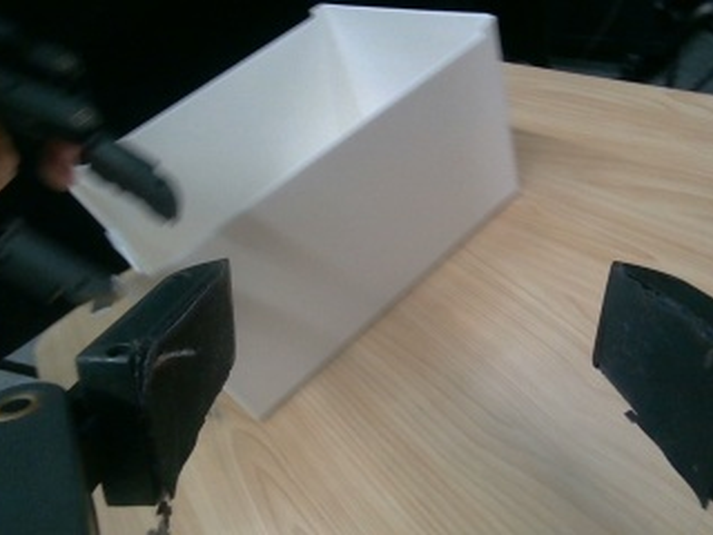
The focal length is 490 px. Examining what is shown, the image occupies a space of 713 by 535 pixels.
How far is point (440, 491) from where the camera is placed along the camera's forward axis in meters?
0.267

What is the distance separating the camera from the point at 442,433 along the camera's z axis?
28.9cm

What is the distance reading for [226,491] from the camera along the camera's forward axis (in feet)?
1.026

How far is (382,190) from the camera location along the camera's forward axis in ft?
1.029

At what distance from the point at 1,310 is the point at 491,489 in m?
1.387

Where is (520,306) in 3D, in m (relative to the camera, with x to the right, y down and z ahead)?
(0.113, 0.027, 0.331)

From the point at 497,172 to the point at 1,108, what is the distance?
314mm

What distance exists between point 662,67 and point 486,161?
1.449 m

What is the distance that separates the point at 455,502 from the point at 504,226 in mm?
215

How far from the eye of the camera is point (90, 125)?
0.180m

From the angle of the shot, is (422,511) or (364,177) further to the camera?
(364,177)

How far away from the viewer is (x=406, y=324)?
1.163 feet

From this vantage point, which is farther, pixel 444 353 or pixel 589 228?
pixel 589 228

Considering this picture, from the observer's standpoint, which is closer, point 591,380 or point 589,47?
point 591,380

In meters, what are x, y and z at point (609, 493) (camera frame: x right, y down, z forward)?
(0.127, 0.113, 0.238)

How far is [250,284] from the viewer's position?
0.286 meters

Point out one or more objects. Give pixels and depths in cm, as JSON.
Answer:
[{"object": "white box", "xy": [362, 168], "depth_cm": 29.6}]

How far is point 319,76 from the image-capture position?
48.4 cm
